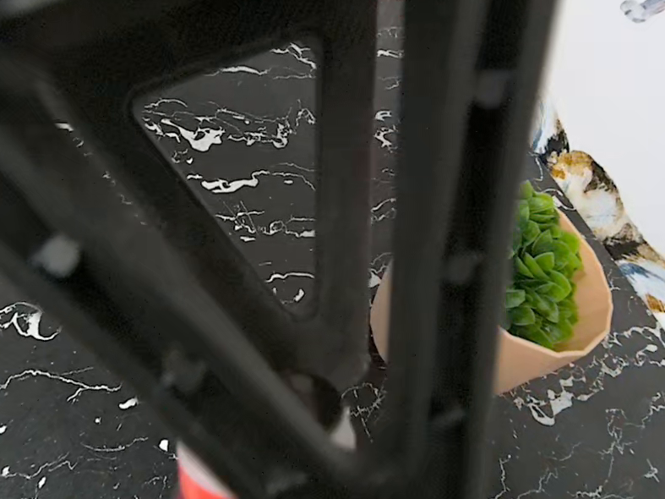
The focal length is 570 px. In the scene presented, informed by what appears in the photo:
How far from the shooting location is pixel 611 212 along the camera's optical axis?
667 mm

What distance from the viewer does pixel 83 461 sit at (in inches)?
13.06

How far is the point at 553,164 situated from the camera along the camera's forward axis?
716mm

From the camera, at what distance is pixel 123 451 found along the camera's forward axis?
0.344 m

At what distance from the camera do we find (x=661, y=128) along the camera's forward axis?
607 mm

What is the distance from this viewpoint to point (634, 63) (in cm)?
61.7

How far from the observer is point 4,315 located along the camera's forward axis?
0.352m

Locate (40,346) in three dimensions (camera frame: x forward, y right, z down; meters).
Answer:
(0.352, -0.187, 0.056)

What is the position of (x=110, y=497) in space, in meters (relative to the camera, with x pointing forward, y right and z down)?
(0.329, -0.128, 0.130)

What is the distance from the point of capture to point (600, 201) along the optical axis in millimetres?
677

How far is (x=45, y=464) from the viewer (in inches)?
12.71

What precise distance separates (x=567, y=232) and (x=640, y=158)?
27.2 cm

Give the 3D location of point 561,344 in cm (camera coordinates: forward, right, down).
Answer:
(40.7, 15.0, 5.6)
